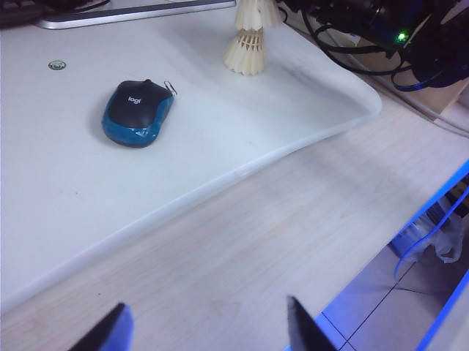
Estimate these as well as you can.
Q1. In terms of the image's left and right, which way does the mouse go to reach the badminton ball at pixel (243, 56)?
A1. Right

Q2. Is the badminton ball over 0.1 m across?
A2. No

